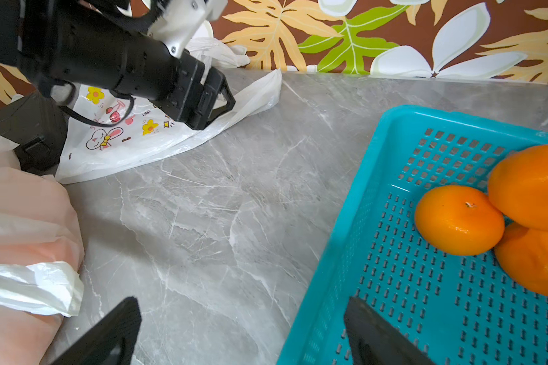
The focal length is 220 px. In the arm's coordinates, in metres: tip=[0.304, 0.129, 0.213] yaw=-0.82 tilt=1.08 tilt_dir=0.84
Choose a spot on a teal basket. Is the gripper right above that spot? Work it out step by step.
Teal basket: at (382, 294)
Spot straight below the gripper: (271, 336)
Gap right in the picture ≈ 0.130 m
Gap up in the picture ≈ 0.038 m
Picture right, in the arm's axes = (cos(yaw), sin(yaw)) = (cos(-0.82), sin(-0.82)) = (0.682, -0.731)
Picture up, in the arm's axes = (-sin(yaw), cos(yaw)) = (0.731, 0.682)
Move = gap right × picture right + gap up × picture up = 0.130 × (0.682, -0.731) + 0.038 × (0.731, 0.682) = (0.116, -0.069) m
New position = tip + move = (0.304, 0.129) + (0.116, -0.069) = (0.420, 0.060) m
Length of the move = √(0.116² + (-0.069)²) = 0.135 m
Lined up (within 0.02 m)? 0.135 ≥ 0.02, so no
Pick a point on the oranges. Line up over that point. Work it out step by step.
Oranges: at (460, 219)
Spot straight below the gripper: (271, 336)
Gap right in the picture ≈ 0.211 m
Gap up in the picture ≈ 0.096 m
Picture right, in the arm's axes = (cos(yaw), sin(yaw)) = (cos(-0.82), sin(-0.82)) = (0.682, -0.731)
Picture up, in the arm's axes = (-sin(yaw), cos(yaw)) = (0.731, 0.682)
Move = gap right × picture right + gap up × picture up = 0.211 × (0.682, -0.731) + 0.096 × (0.731, 0.682) = (0.214, -0.089) m
New position = tip + move = (0.304, 0.129) + (0.214, -0.089) = (0.518, 0.040) m
Length of the move = √(0.214² + (-0.089)²) = 0.232 m
Lined up already (within 0.02 m)? 0.232 ≥ 0.02, so no
